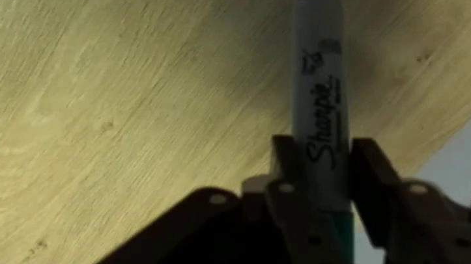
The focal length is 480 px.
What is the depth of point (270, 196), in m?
0.124
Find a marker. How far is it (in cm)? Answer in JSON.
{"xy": [318, 103], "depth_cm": 16.9}
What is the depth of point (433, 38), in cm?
37.5
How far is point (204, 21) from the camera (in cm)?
32.4
